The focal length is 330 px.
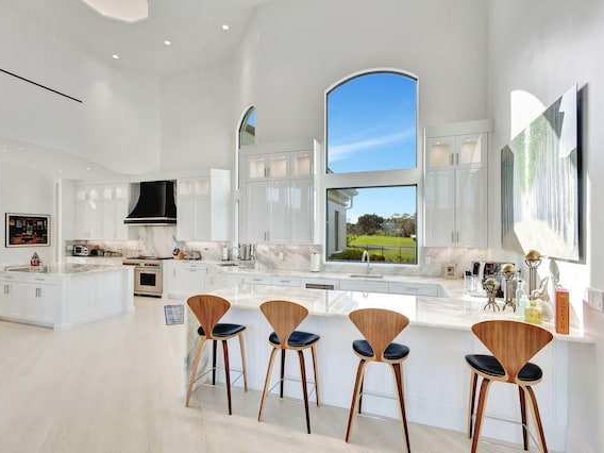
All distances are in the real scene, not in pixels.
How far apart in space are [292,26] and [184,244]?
512 centimetres

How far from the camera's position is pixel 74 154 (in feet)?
21.2

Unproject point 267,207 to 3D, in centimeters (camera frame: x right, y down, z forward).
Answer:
(-55, -29, 524)

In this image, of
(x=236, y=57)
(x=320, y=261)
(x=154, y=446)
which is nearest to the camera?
(x=154, y=446)

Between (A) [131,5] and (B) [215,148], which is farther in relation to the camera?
(B) [215,148]

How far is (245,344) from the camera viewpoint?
3.16 meters

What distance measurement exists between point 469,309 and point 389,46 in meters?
4.08

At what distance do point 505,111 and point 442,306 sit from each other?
2.42 metres

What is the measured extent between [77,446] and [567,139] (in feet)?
12.7

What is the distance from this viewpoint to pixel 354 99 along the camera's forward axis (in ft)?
17.2

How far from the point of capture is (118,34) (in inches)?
251

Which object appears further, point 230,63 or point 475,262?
point 230,63

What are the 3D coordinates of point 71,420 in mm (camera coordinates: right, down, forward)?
(-1802, 1517, 2531)

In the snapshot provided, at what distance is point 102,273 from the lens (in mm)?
5679

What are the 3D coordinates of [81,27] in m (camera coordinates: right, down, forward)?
(-4.15, -3.75, 6.09)

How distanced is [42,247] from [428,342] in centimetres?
1057

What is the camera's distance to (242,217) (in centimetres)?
540

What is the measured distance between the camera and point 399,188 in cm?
502

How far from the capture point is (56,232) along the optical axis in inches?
372

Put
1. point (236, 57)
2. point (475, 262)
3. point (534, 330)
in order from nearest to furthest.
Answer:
point (534, 330) → point (475, 262) → point (236, 57)

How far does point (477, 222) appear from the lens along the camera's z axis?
13.8ft

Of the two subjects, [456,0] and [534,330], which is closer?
[534,330]

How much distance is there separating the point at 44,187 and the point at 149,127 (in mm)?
3996
